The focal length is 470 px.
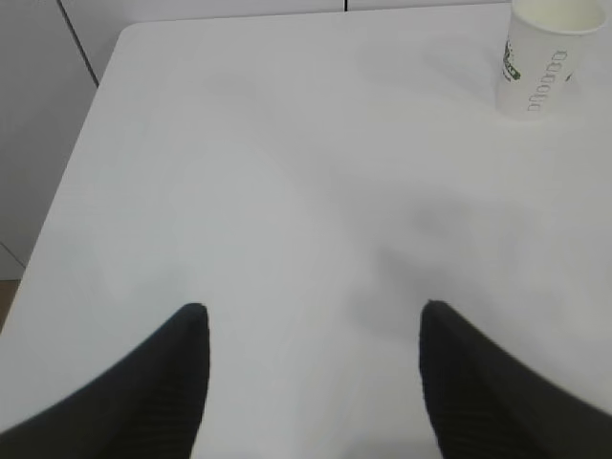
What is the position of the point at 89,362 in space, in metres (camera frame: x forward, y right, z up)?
(0.369, -0.168, -0.116)

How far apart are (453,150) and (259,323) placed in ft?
0.91

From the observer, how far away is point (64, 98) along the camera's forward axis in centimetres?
78.4

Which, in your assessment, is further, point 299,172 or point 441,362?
point 299,172

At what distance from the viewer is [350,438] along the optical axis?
32.7cm

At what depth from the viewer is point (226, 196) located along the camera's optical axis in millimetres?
471

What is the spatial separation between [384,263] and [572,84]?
34.6 centimetres

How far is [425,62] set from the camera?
1.966 ft

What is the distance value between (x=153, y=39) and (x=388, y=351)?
20.91 inches

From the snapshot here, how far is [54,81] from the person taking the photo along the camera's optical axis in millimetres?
757

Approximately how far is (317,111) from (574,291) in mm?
318

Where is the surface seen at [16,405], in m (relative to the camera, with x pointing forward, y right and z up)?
(0.351, -0.214, -0.142)

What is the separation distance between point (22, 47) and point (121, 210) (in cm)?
42.4

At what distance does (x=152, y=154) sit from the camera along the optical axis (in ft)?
1.68

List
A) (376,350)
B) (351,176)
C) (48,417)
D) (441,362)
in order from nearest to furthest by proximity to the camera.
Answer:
1. (48,417)
2. (441,362)
3. (376,350)
4. (351,176)

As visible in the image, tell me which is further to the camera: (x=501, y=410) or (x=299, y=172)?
(x=299, y=172)

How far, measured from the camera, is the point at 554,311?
0.38m

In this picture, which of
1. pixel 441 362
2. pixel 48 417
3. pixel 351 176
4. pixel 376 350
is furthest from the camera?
pixel 351 176

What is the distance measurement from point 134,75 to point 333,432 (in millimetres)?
492

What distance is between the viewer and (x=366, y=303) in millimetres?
391

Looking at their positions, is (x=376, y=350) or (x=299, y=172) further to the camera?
(x=299, y=172)

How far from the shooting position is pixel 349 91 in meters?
0.57

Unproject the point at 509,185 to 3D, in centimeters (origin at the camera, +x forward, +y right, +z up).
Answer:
(46.9, 20.1, 2.8)
